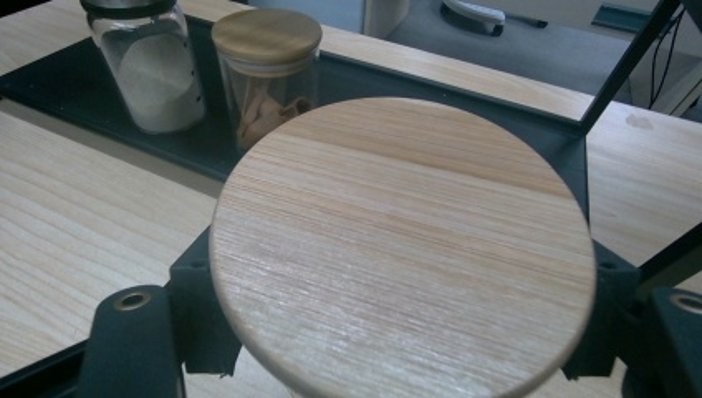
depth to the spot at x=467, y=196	7.9 cm
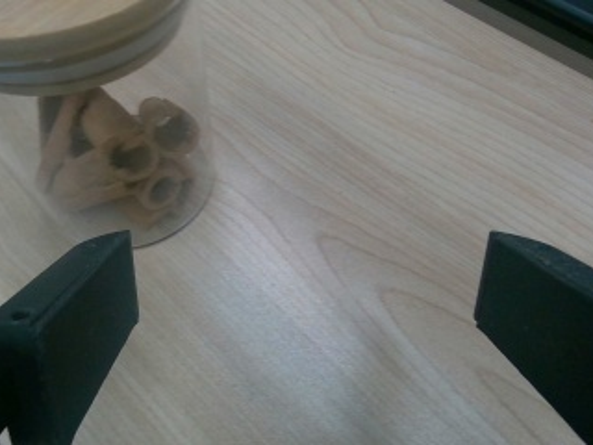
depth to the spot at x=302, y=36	21.8 cm
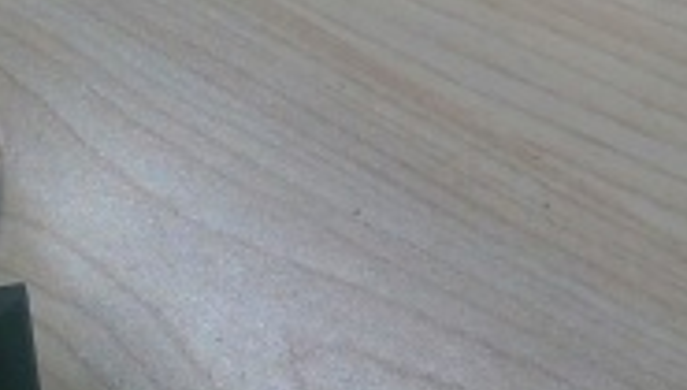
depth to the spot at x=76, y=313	11.3 cm
